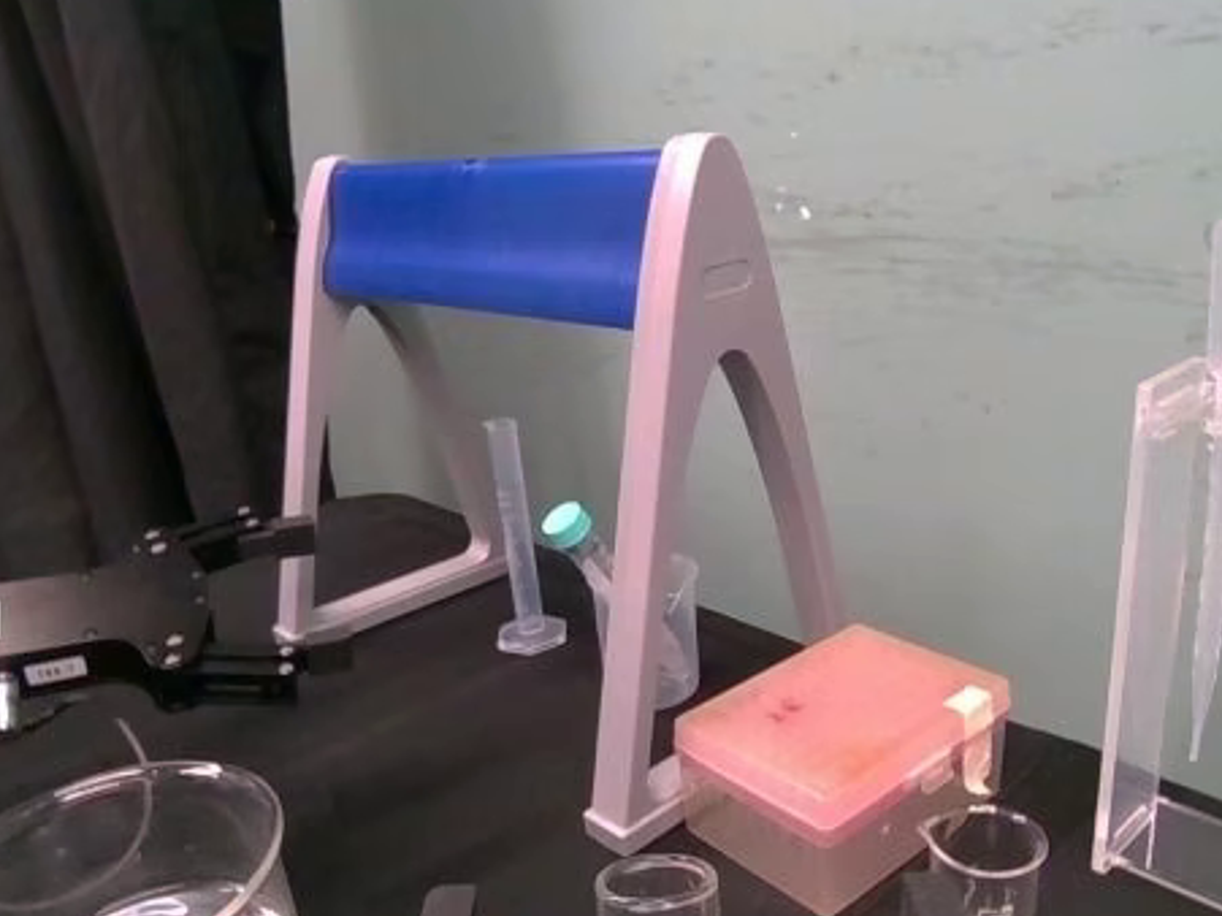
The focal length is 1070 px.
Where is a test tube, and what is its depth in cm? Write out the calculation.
Position in the image: (529, 632)
Opposite edges: (522, 463), (532, 655)
Apparent size = sqrt((532 - 522)**2 + (655 - 463)**2) = 192 px
Physical size ~ 11.1 cm
Distance = focal length * physical size / apparent size = 1070 * 11.1 / 192 = 61.9 cm
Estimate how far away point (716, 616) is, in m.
0.64
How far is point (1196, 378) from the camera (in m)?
0.35
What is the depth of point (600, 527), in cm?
117.6
